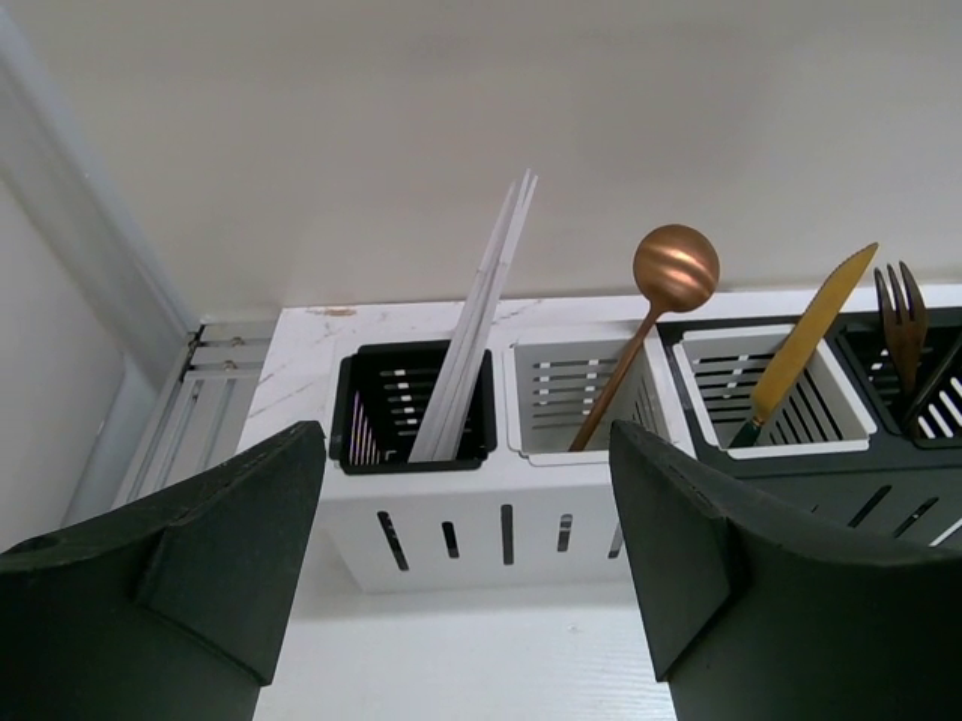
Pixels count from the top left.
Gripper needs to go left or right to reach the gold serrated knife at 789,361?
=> right
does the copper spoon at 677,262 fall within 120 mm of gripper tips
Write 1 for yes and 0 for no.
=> 0
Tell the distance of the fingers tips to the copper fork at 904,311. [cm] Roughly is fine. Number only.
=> 30
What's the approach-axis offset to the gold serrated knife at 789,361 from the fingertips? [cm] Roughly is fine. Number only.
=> 13
